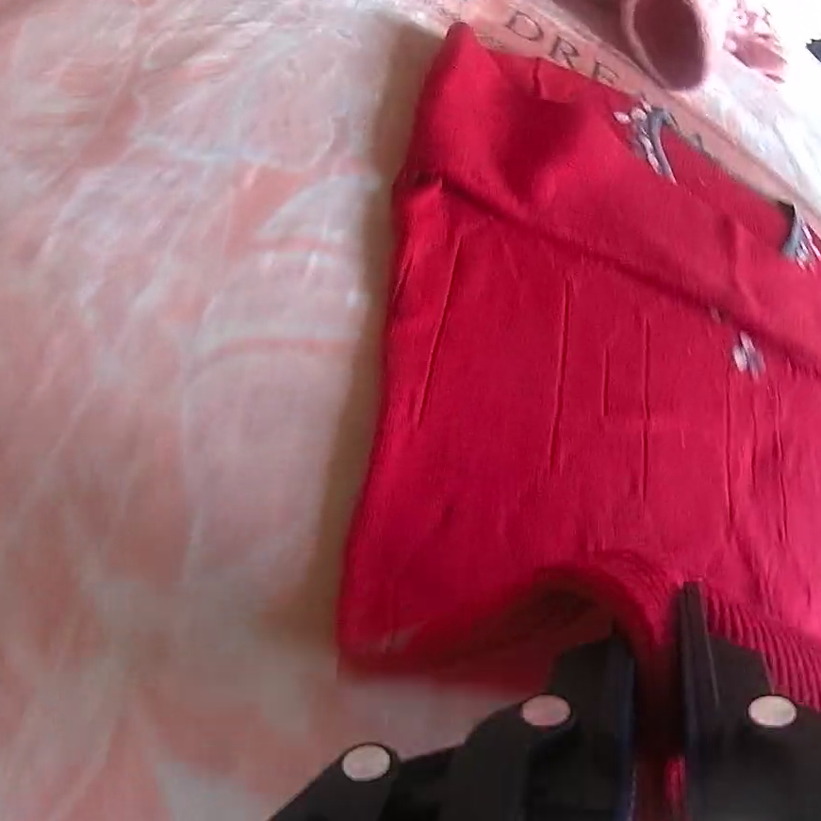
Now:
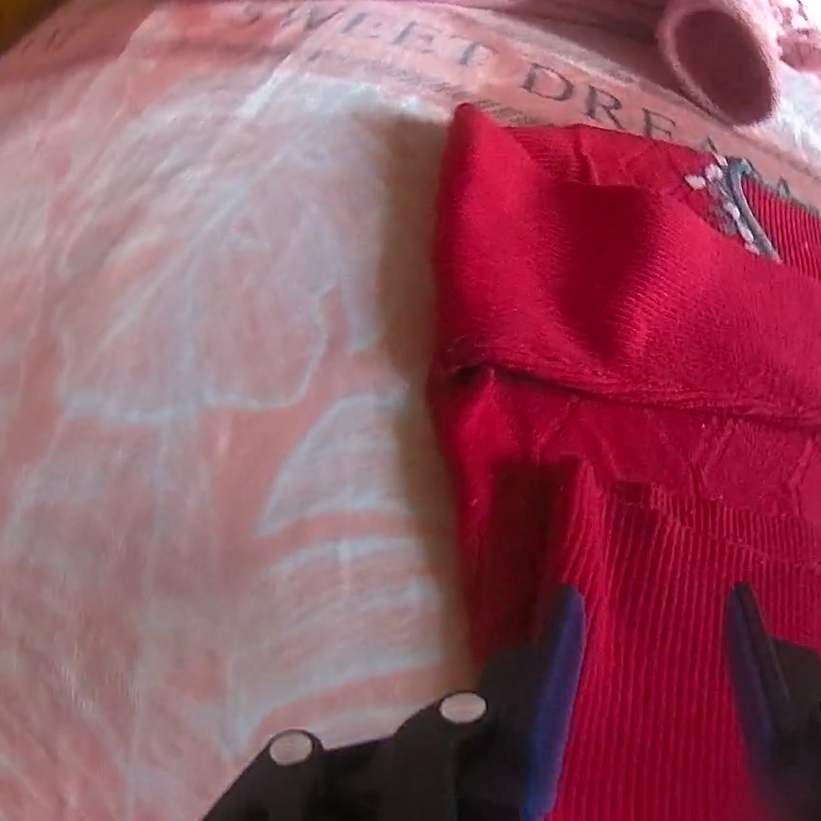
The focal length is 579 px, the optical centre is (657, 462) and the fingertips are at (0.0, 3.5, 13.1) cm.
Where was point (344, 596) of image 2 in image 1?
[304, 284]
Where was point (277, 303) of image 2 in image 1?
[304, 114]
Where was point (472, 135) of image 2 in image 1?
[460, 44]
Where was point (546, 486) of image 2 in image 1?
[460, 259]
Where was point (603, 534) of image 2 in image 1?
[495, 301]
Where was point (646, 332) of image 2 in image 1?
[554, 190]
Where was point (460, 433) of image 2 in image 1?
[410, 209]
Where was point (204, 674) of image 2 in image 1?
[191, 307]
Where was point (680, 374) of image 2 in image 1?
[572, 222]
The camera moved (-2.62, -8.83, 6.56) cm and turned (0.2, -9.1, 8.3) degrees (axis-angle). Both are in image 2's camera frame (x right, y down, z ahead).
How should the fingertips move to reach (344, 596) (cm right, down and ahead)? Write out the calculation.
Match in image 1: (304, 284)
Lens distortion: too large to triangulate
Estimated depth ~ 14.3 cm
Right of the camera ~ -8.8 cm
Down from the camera ~ 3.8 cm
Offset = (right, down, depth) - fingertips = (-8.8, 3.8, 14.3) - (0.0, 3.5, 13.1) = (-8.8, 0.3, 1.2) cm
Between the fingers? no
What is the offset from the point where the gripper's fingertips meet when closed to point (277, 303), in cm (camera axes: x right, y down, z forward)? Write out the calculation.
Match in image 1: (304, 114)
Lens distortion: too large to triangulate
Estimated depth ~ 16.6 cm
Right of the camera ~ -13.3 cm
Down from the camera ~ -5.6 cm
Offset = (right, down, depth) - fingertips = (-13.3, -5.6, 16.6) - (0.0, 3.5, 13.1) = (-13.3, -9.1, 3.5) cm
Between the fingers? no
